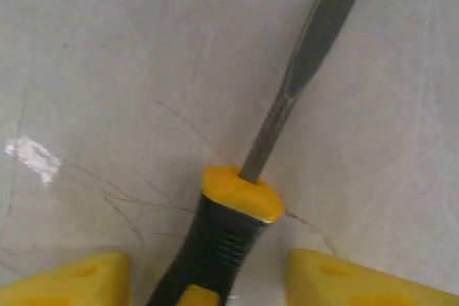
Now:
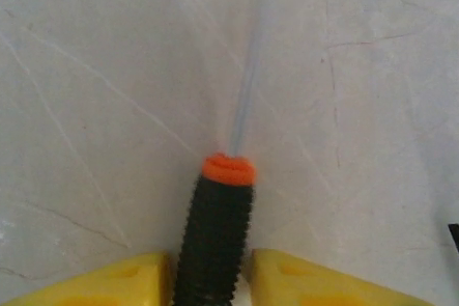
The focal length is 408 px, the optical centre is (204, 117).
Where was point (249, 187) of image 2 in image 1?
moved
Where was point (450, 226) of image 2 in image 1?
out of view
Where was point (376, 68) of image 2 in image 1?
out of view
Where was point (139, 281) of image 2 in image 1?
on the gripper
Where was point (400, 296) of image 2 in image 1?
on the gripper
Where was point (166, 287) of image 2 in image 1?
on the gripper
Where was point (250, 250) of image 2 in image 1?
on the gripper
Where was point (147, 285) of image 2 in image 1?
on the gripper
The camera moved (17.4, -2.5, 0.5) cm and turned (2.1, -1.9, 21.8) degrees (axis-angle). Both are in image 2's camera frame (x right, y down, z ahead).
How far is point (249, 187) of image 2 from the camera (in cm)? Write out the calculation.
In image 1: it moved, so can't triangulate
Estimated depth ≈ 8.6 cm
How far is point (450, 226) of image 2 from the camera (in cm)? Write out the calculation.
In image 1: out of view, so can't triangulate
Estimated depth ≈ 9.3 cm
